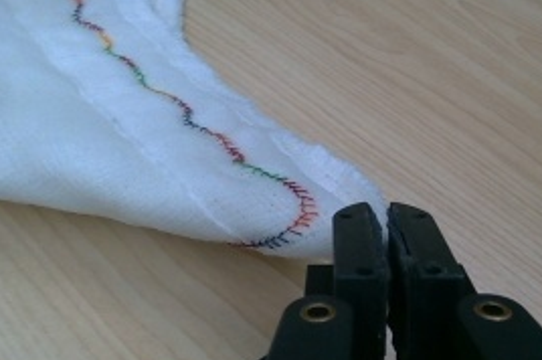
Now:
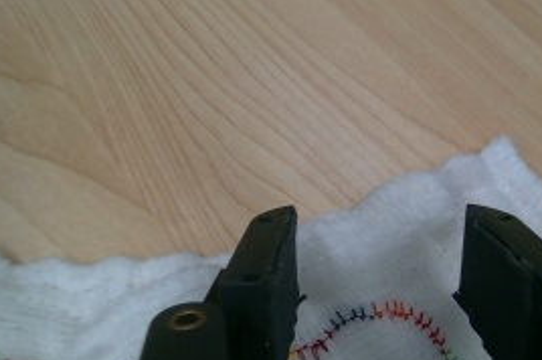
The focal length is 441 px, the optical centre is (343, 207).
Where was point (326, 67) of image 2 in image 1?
out of view
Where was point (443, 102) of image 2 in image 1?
out of view
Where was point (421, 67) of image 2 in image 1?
out of view
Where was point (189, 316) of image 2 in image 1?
on the gripper
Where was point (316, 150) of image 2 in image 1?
out of view
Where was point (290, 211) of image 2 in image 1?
on the gripper
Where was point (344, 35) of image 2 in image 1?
out of view
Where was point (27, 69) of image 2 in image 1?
out of view
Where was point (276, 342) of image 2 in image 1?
on the gripper
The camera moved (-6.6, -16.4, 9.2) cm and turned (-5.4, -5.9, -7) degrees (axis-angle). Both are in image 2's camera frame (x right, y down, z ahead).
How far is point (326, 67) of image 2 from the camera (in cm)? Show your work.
Match in image 1: out of view, so can't triangulate
Depth ≈ 15.5 cm
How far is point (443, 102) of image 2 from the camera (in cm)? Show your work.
Match in image 1: out of view, so can't triangulate
Depth ≈ 15.3 cm
